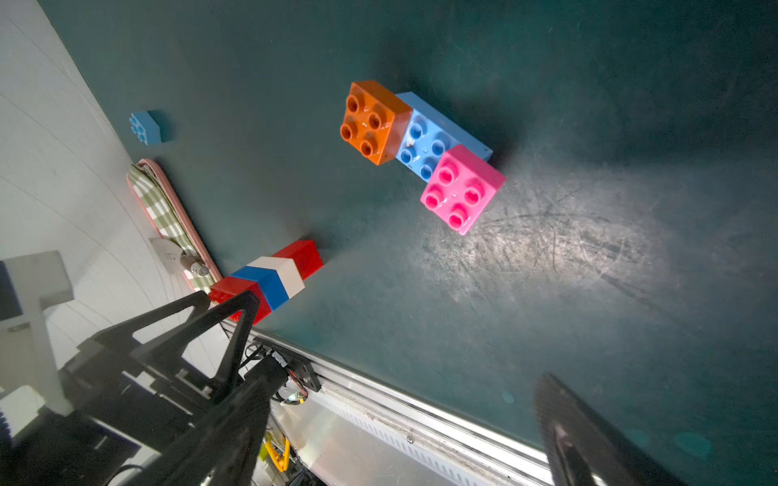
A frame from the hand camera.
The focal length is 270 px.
**left/right + up/down from the tool axis to the orange brick at (375, 120)**
0.4 inches to the left, 3.0 inches up

**left or right of the gripper, the light blue brick at (433, 139)?**
right

**How far should the end effector advance along its axis to be level with the pink brick at (463, 189)?**
2.9 inches

**left or right for the pink brick at (463, 189)**
right

